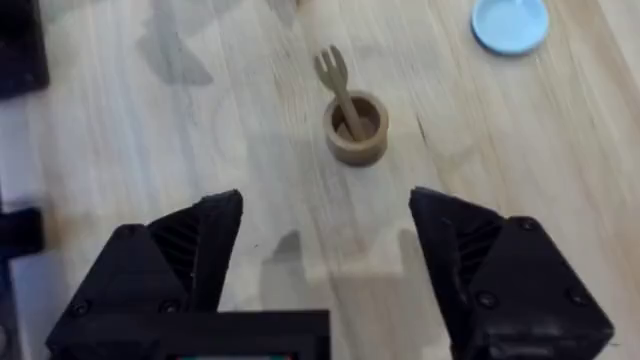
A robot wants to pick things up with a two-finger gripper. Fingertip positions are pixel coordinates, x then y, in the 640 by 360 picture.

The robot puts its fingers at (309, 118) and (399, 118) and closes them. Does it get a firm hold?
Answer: Yes

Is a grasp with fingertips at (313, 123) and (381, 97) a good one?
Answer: Yes

